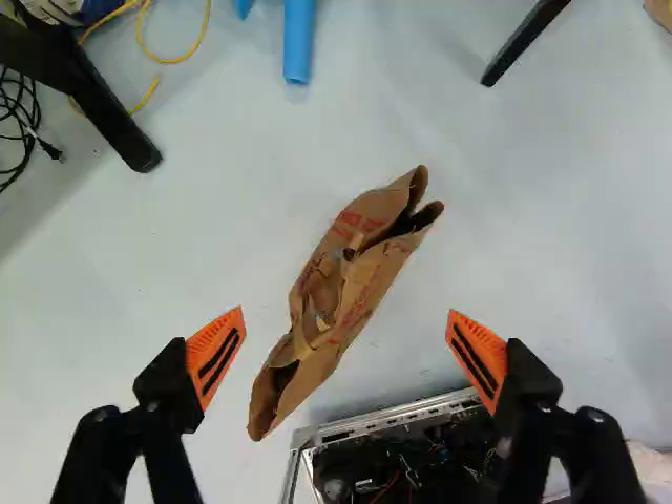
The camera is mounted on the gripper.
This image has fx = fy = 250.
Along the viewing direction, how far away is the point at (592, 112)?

~59.4 cm

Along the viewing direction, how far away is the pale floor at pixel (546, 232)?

~62.5 cm

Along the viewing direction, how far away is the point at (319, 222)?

~61.4 cm

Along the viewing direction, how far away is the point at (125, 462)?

~10.3 cm

